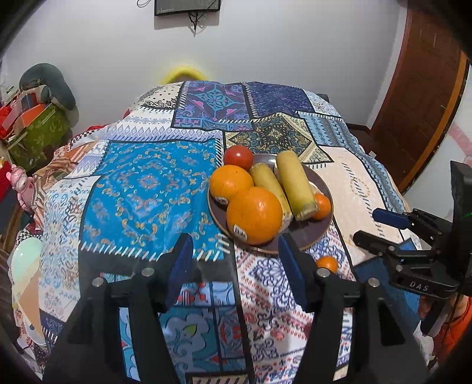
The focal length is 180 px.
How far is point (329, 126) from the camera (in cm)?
46.1
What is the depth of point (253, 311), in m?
0.171
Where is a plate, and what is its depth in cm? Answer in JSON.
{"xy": [307, 232], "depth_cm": 23.3}
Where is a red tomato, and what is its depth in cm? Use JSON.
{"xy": [238, 155], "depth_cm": 27.4}
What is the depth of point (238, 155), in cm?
27.4
